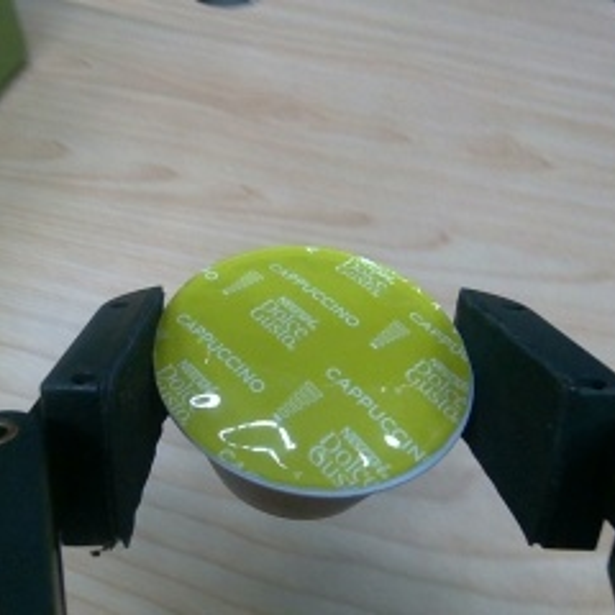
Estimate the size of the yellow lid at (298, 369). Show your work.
Physical span ~ 4.6 cm
Edges: (156, 361), (468, 380)
Span in pixels = sqrt((468 - 156)**2 + (380 - 361)**2) = 313 px
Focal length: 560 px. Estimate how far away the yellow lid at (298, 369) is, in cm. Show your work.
Depth = focal length * physical span / span in pixels = 560 * 4.6 / 313 = 8.2 cm
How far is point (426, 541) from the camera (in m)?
0.16
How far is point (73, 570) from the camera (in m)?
0.15
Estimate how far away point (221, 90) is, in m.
0.28
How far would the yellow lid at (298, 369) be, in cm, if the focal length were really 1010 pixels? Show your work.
Depth = focal length * physical span / span in pixels = 1010 * 4.6 / 313 = 14.8 cm
